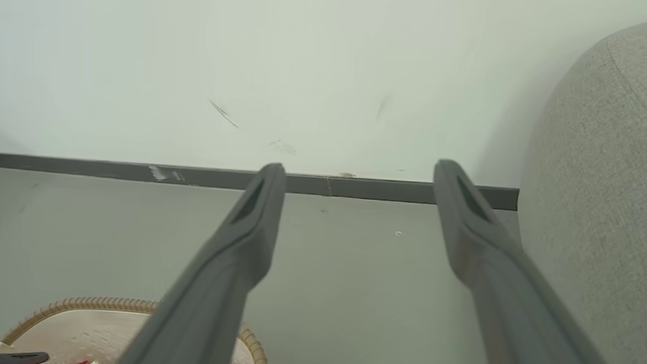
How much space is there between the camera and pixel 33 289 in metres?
0.60

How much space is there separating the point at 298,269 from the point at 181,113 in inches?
12.01

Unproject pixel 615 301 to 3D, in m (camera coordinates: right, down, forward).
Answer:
(0.158, 0.065, 0.196)

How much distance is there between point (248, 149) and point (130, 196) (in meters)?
0.28

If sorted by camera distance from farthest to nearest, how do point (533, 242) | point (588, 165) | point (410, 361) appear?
point (410, 361)
point (533, 242)
point (588, 165)

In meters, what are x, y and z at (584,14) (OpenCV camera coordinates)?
(0.250, -0.160, 0.337)

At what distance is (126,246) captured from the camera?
638 millimetres

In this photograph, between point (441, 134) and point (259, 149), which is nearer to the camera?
point (441, 134)

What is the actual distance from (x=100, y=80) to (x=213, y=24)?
0.25 meters

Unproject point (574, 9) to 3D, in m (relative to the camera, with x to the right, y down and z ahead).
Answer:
(0.240, -0.164, 0.336)

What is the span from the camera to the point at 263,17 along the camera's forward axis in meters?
0.44

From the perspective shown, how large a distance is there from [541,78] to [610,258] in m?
0.26

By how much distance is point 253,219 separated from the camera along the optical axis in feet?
0.28

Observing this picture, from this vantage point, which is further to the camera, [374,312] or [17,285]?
[17,285]

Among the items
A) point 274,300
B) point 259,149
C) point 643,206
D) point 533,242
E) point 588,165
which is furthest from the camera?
point 259,149

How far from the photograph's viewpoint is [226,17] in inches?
17.88

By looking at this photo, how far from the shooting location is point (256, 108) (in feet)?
1.80

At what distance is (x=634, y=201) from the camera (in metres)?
0.20

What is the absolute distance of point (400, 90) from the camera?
18.04 inches

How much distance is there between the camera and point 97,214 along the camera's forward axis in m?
0.71

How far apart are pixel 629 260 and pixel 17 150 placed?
1039 mm

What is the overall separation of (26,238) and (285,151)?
1.670ft
